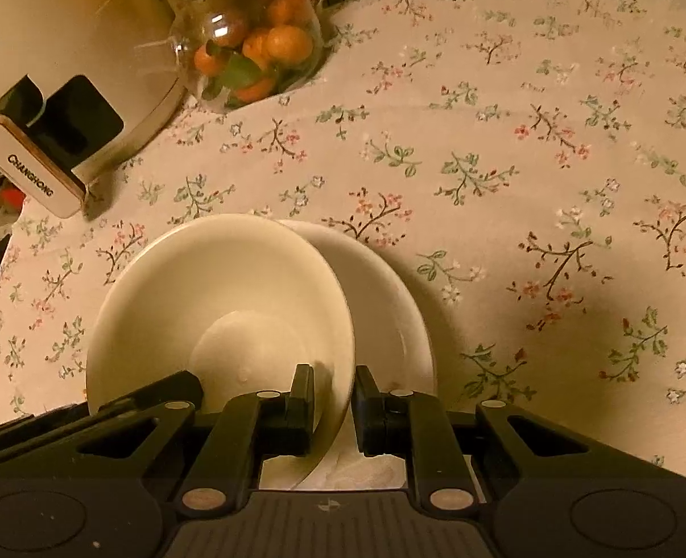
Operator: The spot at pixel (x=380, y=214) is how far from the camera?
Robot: 26.8 centimeters.
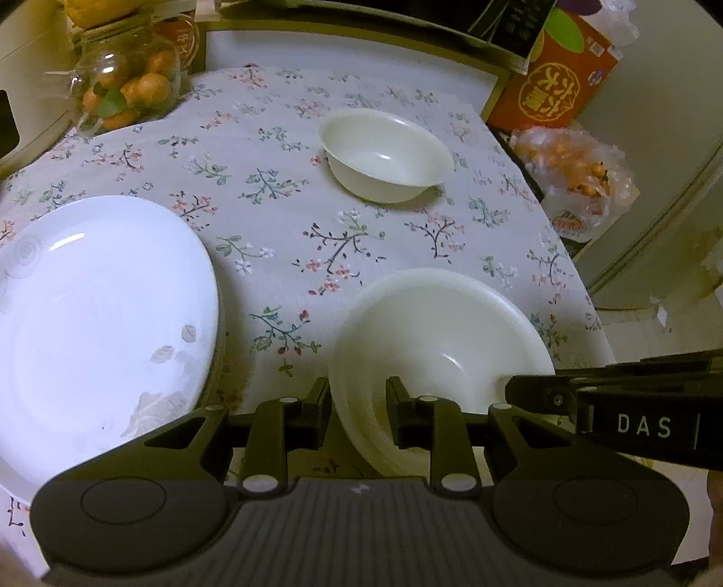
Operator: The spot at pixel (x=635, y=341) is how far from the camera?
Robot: 77.9 centimeters.
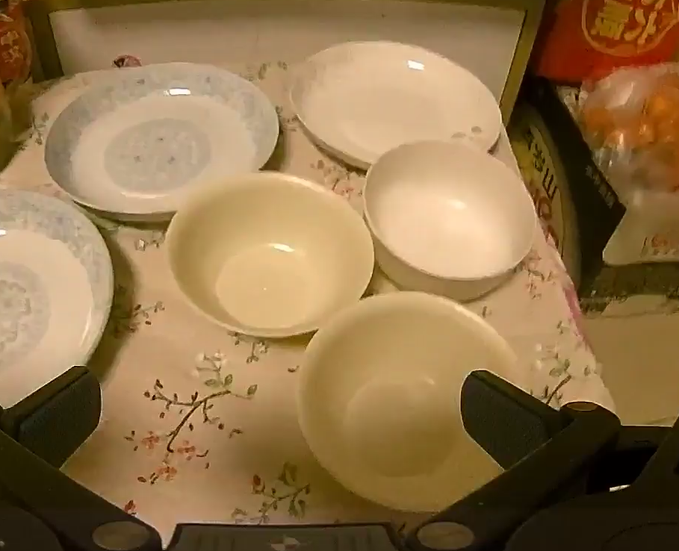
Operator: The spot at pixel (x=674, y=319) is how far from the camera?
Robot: 76.6 centimeters.
